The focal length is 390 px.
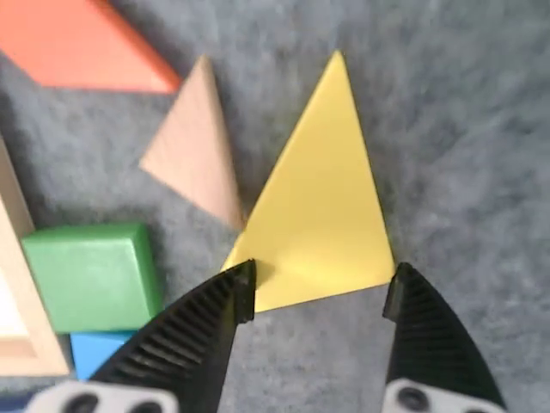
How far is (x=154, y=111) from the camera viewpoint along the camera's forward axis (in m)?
0.101

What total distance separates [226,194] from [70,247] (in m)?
0.050

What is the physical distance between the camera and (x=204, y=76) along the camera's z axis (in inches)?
3.74

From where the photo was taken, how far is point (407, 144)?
0.332 ft

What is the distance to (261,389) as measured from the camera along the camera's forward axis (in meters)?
0.148

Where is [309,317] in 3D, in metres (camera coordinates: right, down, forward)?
(0.013, 0.039, 0.131)

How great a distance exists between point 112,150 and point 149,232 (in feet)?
0.089

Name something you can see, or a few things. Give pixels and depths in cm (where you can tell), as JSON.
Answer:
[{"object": "plain wood triangle", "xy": [196, 146], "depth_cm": 10.4}, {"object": "yellow triangle", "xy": [320, 211]}, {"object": "orange parallelogram", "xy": [78, 47], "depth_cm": 9.4}]

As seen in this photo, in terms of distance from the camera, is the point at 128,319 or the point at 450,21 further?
the point at 128,319

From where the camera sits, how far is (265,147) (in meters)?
0.104

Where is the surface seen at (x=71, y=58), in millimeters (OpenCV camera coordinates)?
(-48, -35, 95)

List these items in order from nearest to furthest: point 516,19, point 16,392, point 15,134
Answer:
1. point 516,19
2. point 15,134
3. point 16,392

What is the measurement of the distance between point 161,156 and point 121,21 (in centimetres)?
3.3

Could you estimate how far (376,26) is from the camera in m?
0.089

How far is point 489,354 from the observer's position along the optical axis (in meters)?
0.134

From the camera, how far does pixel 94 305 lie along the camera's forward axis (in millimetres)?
126

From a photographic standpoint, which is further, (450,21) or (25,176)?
(25,176)
